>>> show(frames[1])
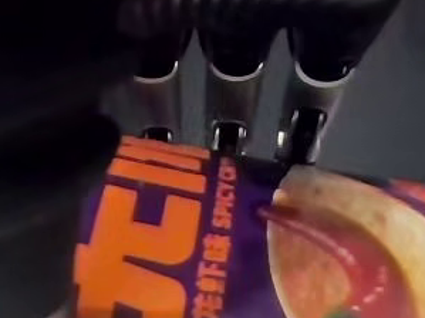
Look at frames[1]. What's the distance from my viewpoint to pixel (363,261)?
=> 0.096 m
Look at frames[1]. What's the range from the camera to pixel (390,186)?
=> 0.112 m
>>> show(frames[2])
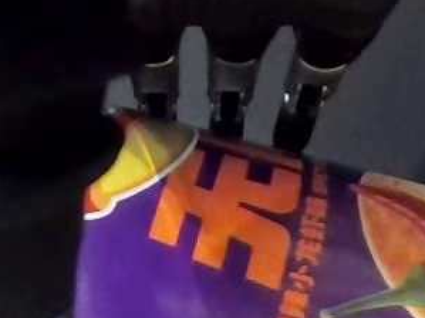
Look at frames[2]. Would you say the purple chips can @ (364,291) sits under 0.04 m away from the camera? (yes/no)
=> no
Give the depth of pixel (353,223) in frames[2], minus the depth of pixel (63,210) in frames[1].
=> 0.044 m
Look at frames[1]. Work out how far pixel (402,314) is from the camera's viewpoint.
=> 0.092 m
